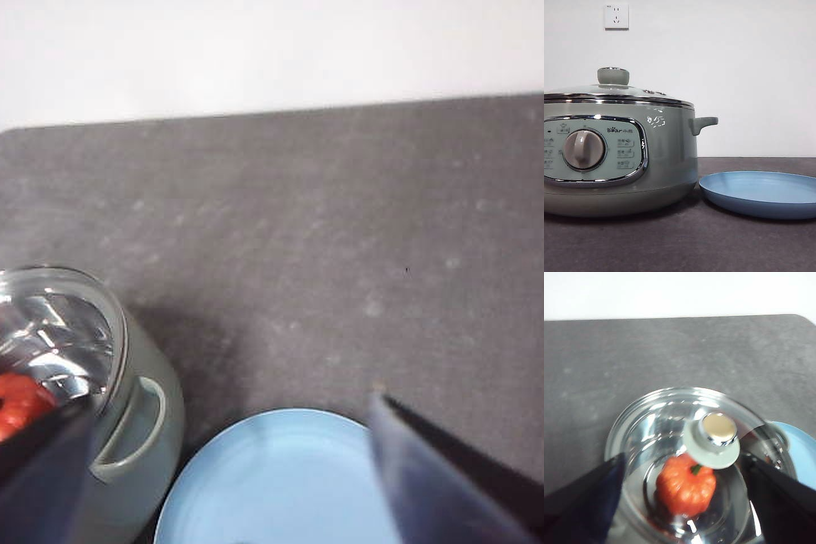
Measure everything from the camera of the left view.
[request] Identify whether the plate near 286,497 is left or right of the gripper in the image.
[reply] right
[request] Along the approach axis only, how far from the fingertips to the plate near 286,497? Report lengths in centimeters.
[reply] 23 cm
